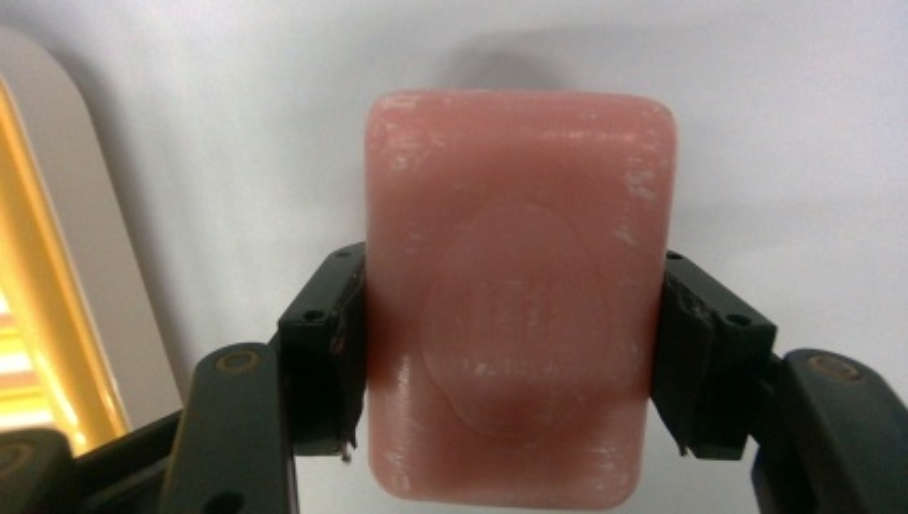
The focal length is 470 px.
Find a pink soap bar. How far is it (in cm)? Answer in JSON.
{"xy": [519, 176], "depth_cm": 6.8}
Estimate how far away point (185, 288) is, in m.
0.128
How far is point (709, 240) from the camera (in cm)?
12.0
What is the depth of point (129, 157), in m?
0.119
